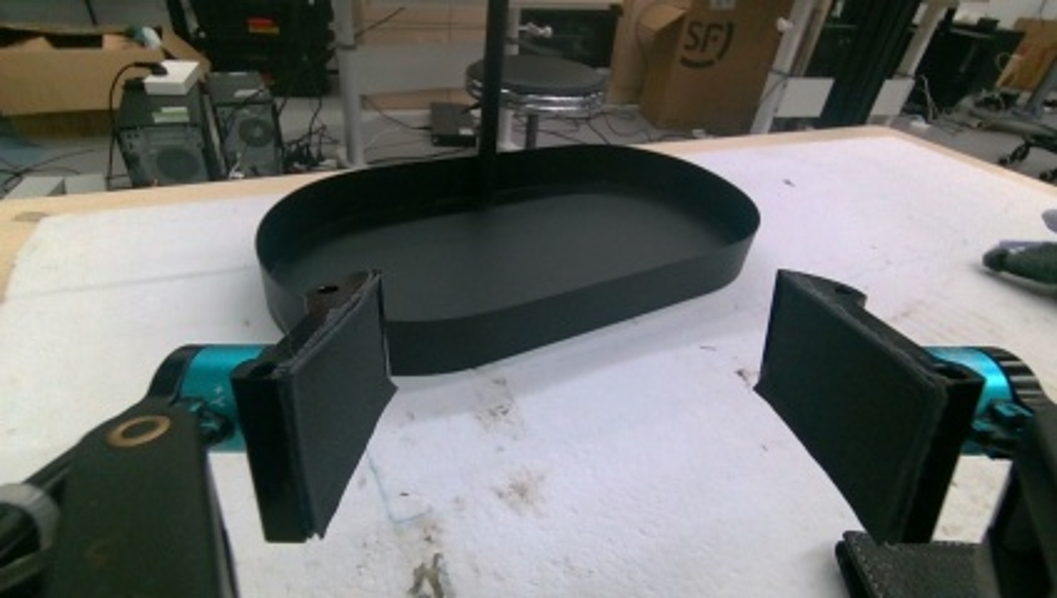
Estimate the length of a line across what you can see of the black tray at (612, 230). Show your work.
Real size: about 27.5 cm
Edge pixels: (264, 287), (757, 228)
Size in pixels = sqrt((757 - 264)^2 + (287 - 228)^2) = 497 px
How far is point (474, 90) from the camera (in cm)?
119.4
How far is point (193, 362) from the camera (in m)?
0.077
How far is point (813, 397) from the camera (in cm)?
9.2
